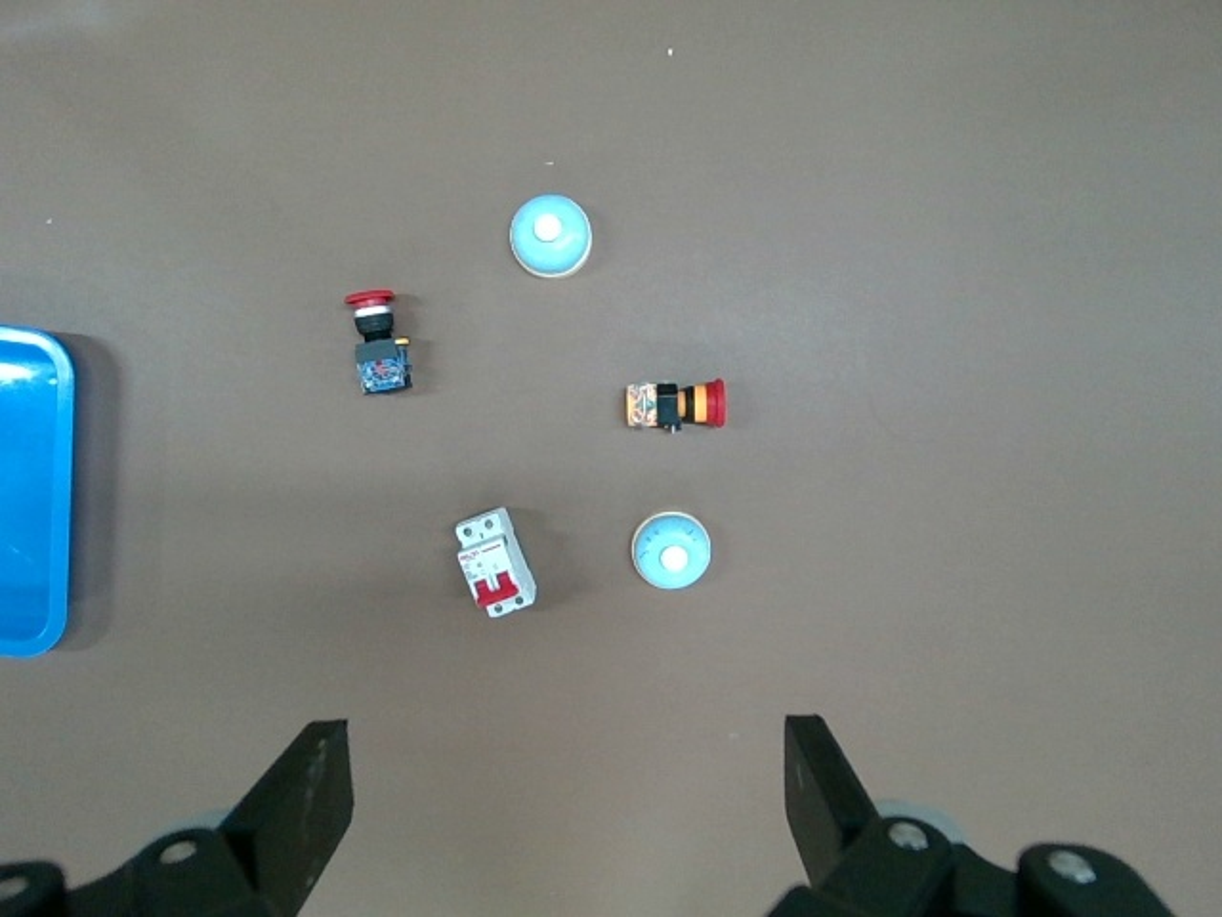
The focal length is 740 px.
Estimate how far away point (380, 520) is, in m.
0.61
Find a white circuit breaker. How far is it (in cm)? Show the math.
Pixel: (499, 577)
Opposite edges: (476, 516), (511, 610)
Apparent size = √((511 − 476)² + (610 − 516)²) = 100 px
True size ≈ 7.7 cm
Distance = focal length × true size ÷ apparent size = 740 × 7.7 ÷ 100 = 57.0 cm
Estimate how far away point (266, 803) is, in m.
0.12
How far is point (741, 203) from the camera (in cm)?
58.6
